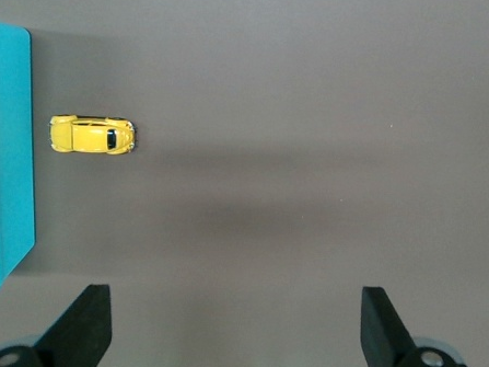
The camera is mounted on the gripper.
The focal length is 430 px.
> What is the real-world size of the yellow beetle car at (92, 135) at its longest? Measure in centimeters.
About 10.3 cm, I think.
> In three-dimensional space, how far apart are the yellow beetle car at (92, 135) and the teal bin at (12, 150)? Measure in centimeters.
It comes to 9.1 cm.
> Width across the yellow beetle car at (92, 135), please. Measure in centimeters.
I'd say 4.4 cm.
